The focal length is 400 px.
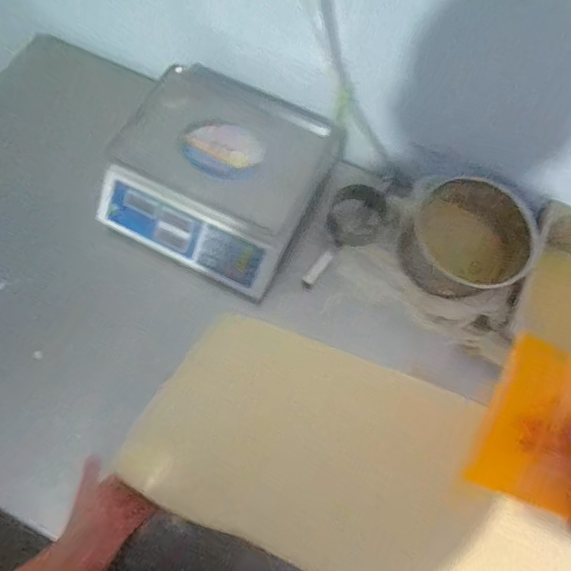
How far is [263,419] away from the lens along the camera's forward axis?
2.203 feet

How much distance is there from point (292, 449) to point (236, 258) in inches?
13.06

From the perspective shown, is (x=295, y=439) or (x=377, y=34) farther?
(x=295, y=439)

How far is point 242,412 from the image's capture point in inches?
26.33

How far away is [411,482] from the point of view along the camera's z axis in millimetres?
656

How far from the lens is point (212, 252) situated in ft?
2.264

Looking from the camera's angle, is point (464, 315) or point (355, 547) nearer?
point (355, 547)

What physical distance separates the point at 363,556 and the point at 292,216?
0.556 metres

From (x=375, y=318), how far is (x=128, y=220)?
1.583 ft

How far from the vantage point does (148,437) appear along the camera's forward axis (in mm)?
619

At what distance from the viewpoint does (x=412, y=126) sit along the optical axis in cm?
67.2

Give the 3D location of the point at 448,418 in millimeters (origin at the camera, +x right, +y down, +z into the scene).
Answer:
(272, 221, 669)

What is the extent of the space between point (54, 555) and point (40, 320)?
0.343 m

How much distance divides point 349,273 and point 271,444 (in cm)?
32.7

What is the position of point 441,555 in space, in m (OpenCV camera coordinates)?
(0.235, 0.405, 0.603)

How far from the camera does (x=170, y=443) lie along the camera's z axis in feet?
2.051

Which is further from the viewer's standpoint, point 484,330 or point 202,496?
point 484,330

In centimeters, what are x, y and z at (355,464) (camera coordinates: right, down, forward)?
(11.8, 30.0, 67.3)

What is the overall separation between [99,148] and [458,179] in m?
0.616

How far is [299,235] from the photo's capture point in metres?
0.757

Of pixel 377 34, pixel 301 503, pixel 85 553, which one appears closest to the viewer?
pixel 85 553

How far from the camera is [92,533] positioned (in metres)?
0.506

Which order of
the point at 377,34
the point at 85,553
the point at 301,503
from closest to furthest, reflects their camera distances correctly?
1. the point at 85,553
2. the point at 377,34
3. the point at 301,503
